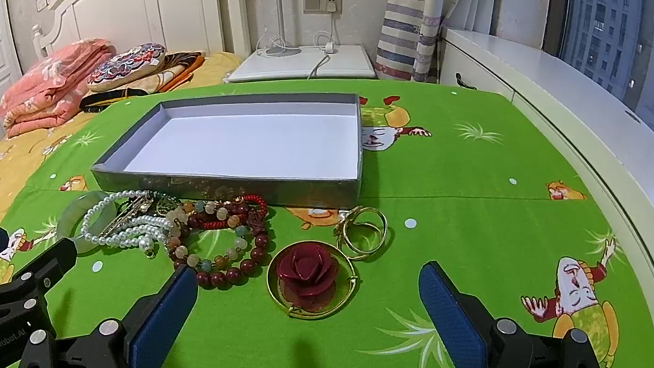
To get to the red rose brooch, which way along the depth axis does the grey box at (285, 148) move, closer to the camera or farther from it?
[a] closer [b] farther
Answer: a
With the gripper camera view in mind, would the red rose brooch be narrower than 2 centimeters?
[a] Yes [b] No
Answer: b
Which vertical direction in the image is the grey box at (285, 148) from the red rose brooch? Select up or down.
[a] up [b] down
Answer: a
